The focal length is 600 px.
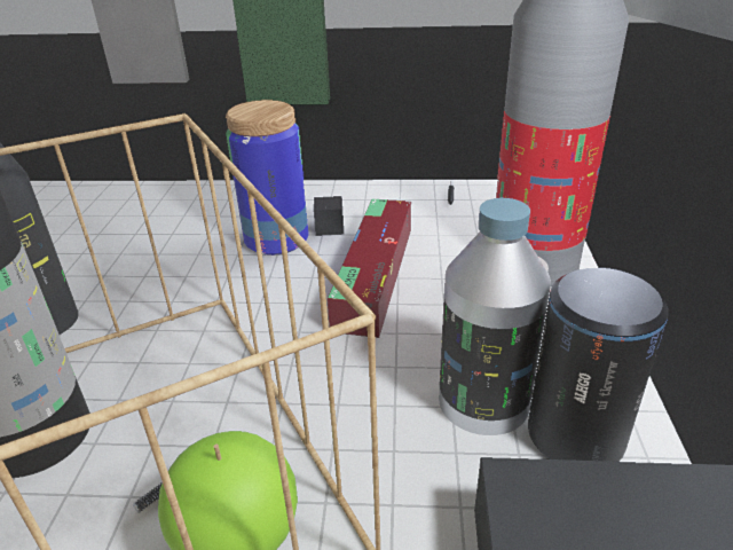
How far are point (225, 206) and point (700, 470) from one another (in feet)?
1.863

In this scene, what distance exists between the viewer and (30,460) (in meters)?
0.403

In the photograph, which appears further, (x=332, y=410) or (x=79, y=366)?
(x=79, y=366)

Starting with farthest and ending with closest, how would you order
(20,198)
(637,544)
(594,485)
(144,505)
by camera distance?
(20,198) > (144,505) > (594,485) > (637,544)

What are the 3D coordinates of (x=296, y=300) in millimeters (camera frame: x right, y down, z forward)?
(-66, 24, 567)

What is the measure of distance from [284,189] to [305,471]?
290 millimetres

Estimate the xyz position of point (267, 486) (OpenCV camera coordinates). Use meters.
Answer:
(-0.053, 0.113, 0.323)

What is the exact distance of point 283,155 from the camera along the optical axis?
576mm

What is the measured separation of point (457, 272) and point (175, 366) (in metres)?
0.255

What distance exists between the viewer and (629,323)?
0.332 meters

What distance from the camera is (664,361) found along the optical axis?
1439mm

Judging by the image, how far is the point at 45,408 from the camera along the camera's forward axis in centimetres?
39.5

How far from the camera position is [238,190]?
602 millimetres

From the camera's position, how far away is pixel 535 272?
1.214 feet

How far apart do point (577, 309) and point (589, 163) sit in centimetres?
21.4

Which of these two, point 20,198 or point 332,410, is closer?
point 332,410

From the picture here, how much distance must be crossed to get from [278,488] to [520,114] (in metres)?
0.351

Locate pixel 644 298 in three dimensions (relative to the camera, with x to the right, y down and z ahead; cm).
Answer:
(16.1, 1.4, 35.1)

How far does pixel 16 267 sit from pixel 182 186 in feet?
1.458

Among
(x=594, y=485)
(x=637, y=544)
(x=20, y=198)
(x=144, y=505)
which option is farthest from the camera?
(x=20, y=198)

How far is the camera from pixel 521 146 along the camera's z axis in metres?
0.512

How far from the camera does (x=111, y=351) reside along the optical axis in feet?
1.687

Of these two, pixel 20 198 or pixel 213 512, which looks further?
pixel 20 198
